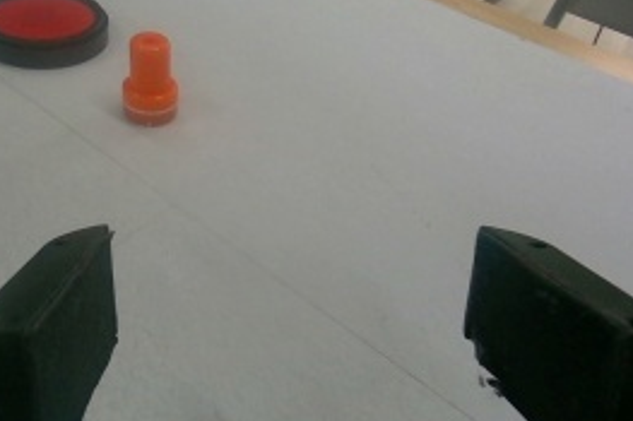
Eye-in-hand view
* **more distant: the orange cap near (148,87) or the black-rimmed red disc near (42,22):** black-rimmed red disc
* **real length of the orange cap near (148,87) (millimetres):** 41
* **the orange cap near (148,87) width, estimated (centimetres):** 1.9
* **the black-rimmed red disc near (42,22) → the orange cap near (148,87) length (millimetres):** 89
